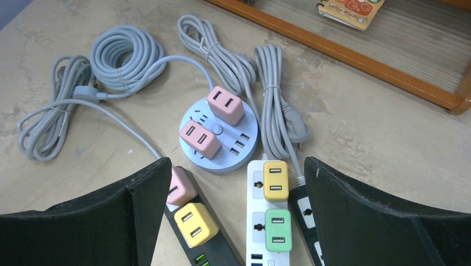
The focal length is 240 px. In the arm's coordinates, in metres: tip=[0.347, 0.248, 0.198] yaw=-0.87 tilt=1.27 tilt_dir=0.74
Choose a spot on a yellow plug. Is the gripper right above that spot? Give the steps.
Yellow plug: at (275, 175)
Going straight down, the gripper lands at: (254, 195)
Gap right in the picture ≈ 0.025 m
Gap up in the picture ≈ 0.013 m
Picture right, in the arm's axes = (cos(yaw), sin(yaw)) = (cos(-0.87), sin(-0.87)) = (0.645, -0.764)
Picture up, in the arm's axes = (-sin(yaw), cos(yaw)) = (0.764, 0.645)
Move = gap right × picture right + gap up × picture up = 0.025 × (0.645, -0.764) + 0.013 × (0.764, 0.645) = (0.026, -0.011) m
New position = tip + move = (0.347, 0.248) + (0.026, -0.011) = (0.373, 0.237) m
Distance to move = √(0.026² + (-0.011)²) = 0.028 m
Lined up (within 0.02 m)? 0.028 ≥ 0.02, so no
